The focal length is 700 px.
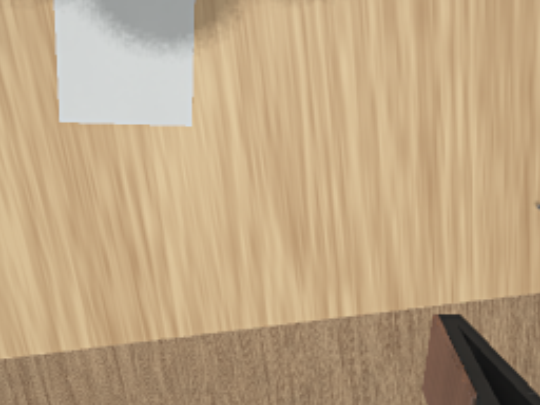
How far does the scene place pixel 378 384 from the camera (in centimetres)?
138.9

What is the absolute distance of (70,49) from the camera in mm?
335

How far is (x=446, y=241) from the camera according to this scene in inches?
15.82

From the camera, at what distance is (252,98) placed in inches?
14.02

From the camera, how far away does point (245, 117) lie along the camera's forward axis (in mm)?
360

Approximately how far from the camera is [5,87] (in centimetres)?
34.4

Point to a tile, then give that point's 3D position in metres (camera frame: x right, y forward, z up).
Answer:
(125, 58), at (-0.072, 0.339, 0.072)

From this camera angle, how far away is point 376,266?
15.99 inches

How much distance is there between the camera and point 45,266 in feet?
1.283
